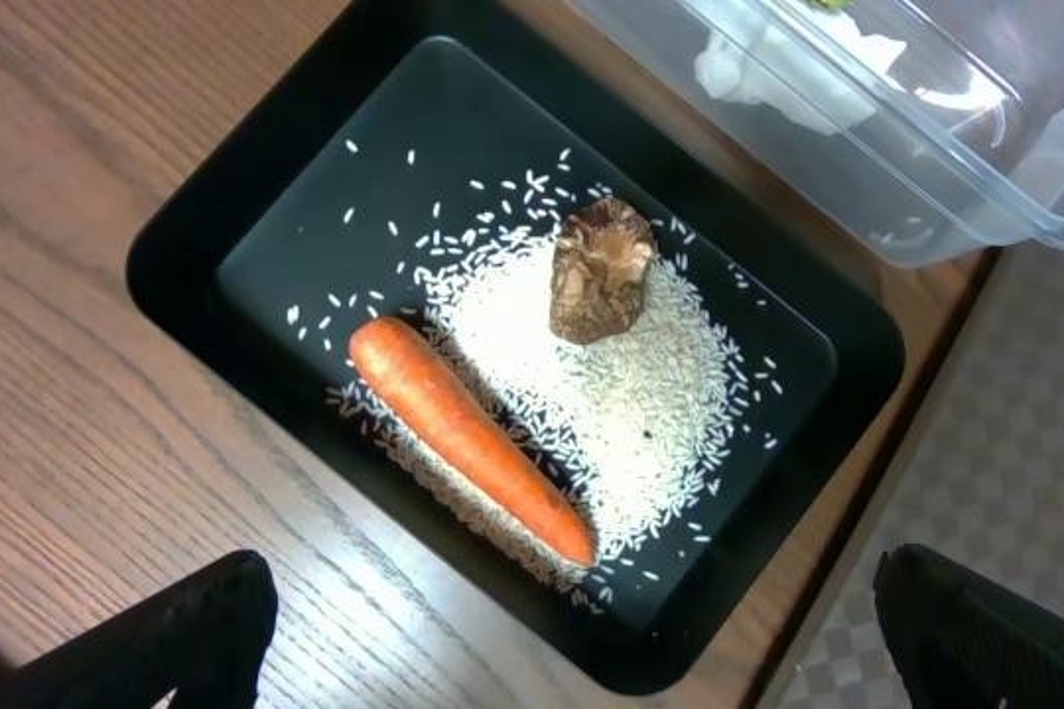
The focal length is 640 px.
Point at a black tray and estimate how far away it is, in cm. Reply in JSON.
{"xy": [426, 77], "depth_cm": 29.6}
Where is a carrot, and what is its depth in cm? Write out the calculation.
Pixel: (404, 371)
Endpoints: (364, 325), (571, 560)
Apparent span = sqrt((571 - 364)^2 + (560 - 325)^2) = 313 px
Physical span: about 12.8 cm
Distance = focal length * physical span / apparent span = 640 * 12.8 / 313 = 26.2 cm
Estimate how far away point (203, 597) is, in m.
0.078
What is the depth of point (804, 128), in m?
0.259
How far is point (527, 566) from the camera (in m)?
0.279
